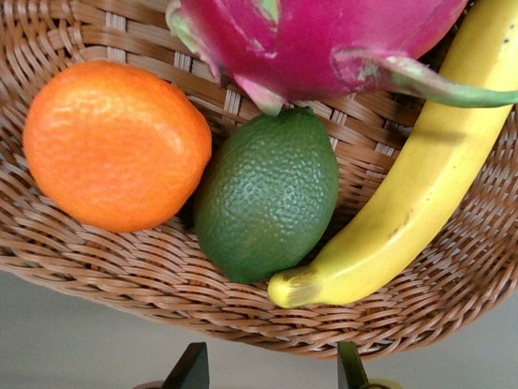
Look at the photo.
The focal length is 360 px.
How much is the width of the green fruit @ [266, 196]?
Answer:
Just about 3.2 in.
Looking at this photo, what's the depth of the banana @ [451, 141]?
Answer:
It's roughly 7.2 in from the lens.
